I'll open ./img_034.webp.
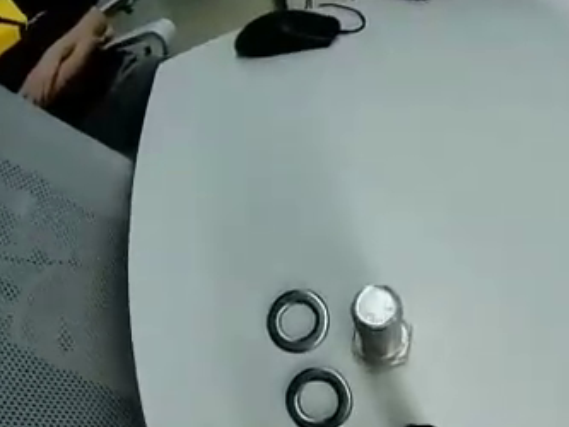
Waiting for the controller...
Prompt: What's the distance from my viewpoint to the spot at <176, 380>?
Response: 20.2 cm

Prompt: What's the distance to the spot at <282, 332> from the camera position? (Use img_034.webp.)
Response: 19.7 cm

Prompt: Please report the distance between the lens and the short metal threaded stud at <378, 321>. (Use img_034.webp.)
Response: 12.0 cm

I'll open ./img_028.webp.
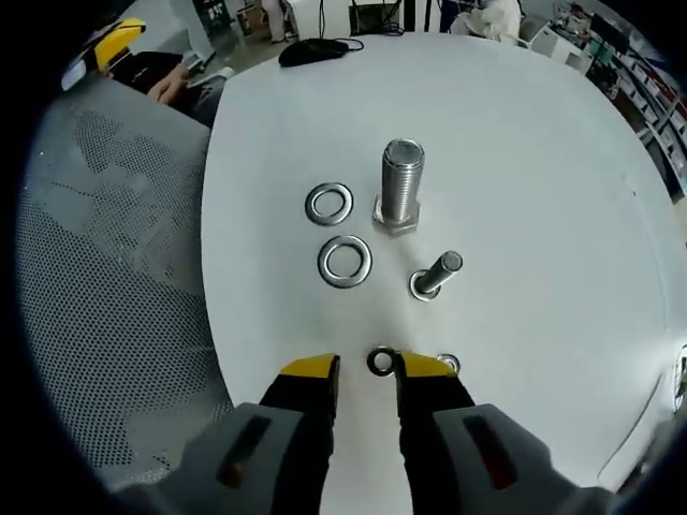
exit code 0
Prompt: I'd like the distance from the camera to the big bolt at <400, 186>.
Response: 10.4 cm

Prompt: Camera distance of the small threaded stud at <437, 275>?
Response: 9.4 cm

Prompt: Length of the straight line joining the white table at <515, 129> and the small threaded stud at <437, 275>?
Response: 22.2 cm

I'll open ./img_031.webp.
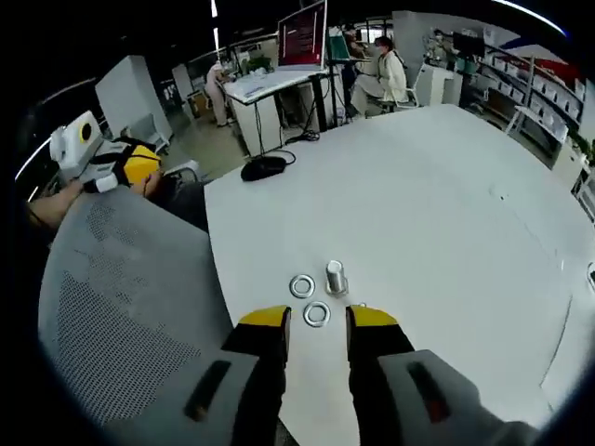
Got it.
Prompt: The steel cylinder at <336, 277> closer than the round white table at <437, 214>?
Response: yes

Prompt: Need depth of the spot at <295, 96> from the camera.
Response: 220.4 cm

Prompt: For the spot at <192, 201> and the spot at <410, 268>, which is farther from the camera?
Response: the spot at <192, 201>

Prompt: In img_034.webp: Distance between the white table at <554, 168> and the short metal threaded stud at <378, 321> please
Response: 19.6 cm

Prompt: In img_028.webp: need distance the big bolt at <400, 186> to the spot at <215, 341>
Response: 16.7 cm

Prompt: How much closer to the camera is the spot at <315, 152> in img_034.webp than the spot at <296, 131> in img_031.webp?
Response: 194.5 cm

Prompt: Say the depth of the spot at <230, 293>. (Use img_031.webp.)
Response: 27.4 cm

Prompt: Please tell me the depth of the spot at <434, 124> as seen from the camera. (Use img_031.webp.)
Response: 53.9 cm

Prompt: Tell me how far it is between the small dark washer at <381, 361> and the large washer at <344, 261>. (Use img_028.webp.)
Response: 6.9 cm

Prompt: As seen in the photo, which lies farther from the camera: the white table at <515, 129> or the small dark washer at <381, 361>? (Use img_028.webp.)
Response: the white table

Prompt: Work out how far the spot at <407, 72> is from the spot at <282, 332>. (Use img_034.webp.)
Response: 24.4 cm

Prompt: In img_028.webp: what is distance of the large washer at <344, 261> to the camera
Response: 14.8 cm

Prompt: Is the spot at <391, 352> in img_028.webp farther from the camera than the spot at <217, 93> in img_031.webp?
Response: no

